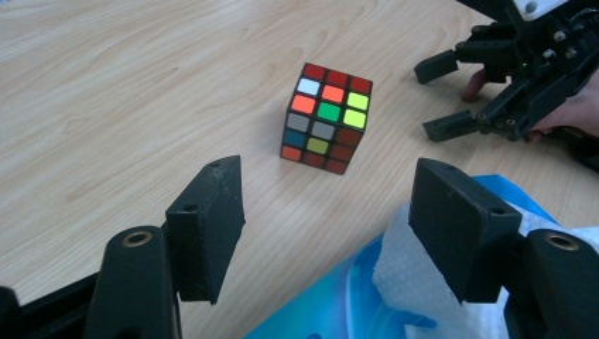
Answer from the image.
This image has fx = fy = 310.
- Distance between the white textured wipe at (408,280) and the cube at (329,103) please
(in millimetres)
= 133
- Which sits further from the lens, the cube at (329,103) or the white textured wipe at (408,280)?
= cube
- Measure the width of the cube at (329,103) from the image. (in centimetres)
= 5.4
